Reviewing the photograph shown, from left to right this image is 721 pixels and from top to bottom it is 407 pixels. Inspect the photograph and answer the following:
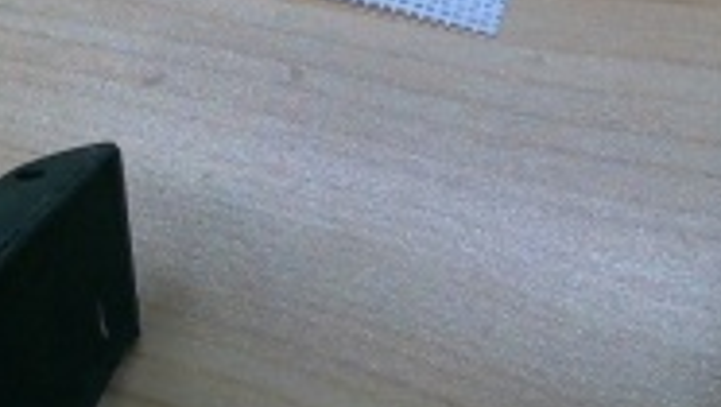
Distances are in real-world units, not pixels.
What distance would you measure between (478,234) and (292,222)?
0.078 feet

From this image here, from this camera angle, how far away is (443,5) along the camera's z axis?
122 millimetres

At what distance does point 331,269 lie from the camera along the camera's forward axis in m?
0.107

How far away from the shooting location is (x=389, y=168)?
0.367ft

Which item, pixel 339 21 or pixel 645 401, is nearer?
pixel 645 401

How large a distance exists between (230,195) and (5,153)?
0.103 feet

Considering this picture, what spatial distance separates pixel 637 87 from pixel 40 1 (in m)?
0.088

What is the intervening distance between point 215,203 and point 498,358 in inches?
1.61

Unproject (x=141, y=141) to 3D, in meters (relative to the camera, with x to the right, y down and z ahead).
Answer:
(-0.029, -0.009, 0.115)

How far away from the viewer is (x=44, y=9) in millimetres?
125

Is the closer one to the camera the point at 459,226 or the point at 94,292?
the point at 94,292

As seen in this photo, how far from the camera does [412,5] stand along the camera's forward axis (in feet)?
0.400

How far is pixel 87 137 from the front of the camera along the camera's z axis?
11.6 cm

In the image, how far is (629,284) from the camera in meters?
0.104

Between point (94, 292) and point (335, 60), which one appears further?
point (335, 60)

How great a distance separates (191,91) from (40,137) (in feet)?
0.069

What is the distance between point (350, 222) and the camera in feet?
0.358

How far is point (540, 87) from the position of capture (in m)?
0.116

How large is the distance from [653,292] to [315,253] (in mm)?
42

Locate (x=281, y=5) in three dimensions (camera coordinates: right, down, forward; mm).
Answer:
(-12, -29, 123)

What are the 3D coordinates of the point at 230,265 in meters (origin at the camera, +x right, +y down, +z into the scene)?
(-0.016, 0.008, 0.108)
